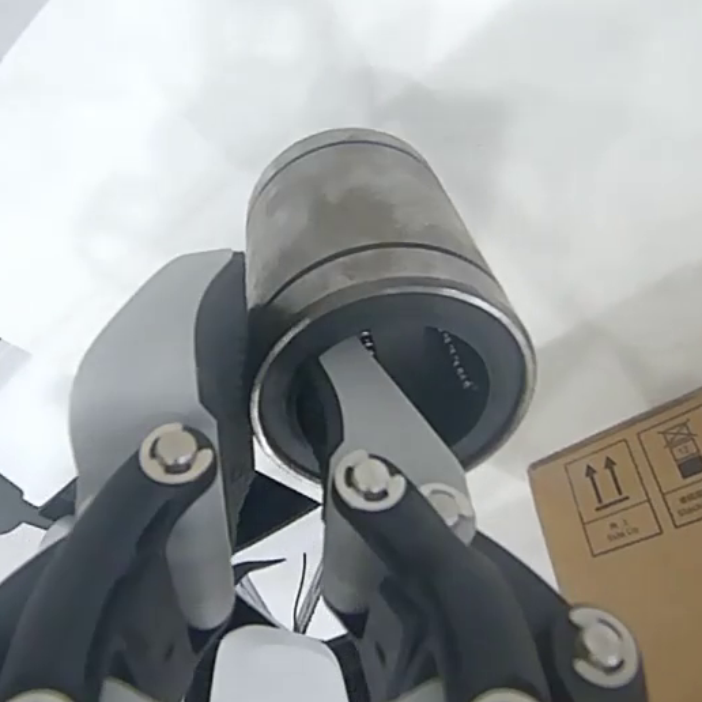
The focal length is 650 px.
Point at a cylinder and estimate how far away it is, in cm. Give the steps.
Pixel: (355, 241)
Opposite edges: (250, 310), (504, 291)
Apparent size = √((504 − 250)² + (310 − 291)²) = 255 px
Physical size ≈ 4.8 cm
Distance = focal length × physical size ÷ apparent size = 650 × 4.8 ÷ 255 = 12.2 cm
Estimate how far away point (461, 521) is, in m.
0.088
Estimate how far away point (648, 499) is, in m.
0.284
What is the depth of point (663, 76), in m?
0.182
